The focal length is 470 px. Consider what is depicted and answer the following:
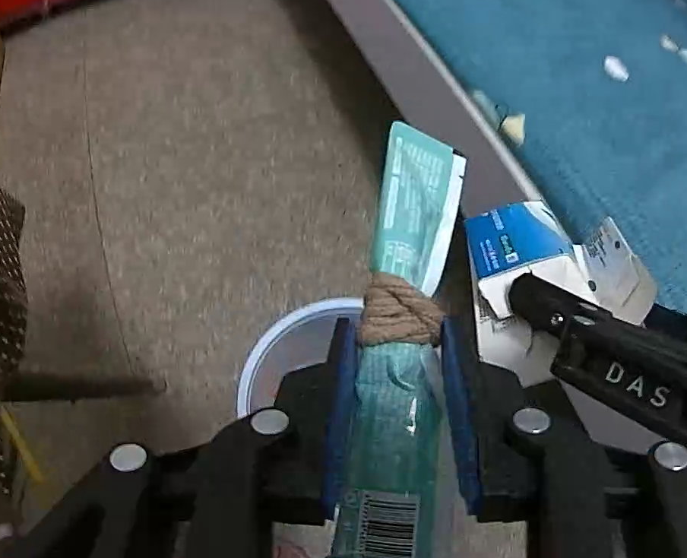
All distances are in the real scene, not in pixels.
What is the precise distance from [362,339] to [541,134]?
41.4 centimetres

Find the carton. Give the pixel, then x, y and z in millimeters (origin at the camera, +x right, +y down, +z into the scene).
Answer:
(544,262), at (90, -6, 198)

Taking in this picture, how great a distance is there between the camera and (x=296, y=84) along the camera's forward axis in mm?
980

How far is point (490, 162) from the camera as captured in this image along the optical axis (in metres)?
0.485

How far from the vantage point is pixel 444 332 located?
116mm

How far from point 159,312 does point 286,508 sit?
2.482 feet

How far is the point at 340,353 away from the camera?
11.0cm

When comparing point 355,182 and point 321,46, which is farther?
point 321,46

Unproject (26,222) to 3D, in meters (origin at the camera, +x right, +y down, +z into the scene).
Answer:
(-0.647, -0.088, 0.784)

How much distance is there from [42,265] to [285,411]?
878 mm

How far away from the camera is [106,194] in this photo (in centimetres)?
82.9

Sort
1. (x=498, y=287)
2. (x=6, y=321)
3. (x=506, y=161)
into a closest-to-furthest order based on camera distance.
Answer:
(x=498, y=287), (x=6, y=321), (x=506, y=161)

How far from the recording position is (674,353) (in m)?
0.113

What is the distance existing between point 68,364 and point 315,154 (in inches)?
24.54

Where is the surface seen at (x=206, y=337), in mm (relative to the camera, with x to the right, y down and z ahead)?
(-230, 102, 758)

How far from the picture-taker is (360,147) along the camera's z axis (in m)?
0.932

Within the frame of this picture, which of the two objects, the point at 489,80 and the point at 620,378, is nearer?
the point at 620,378

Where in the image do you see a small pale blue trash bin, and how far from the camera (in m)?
[270,361], 0.523 m

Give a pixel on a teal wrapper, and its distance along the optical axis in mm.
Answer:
[411,209], 148 mm

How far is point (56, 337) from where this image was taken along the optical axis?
71.8 centimetres
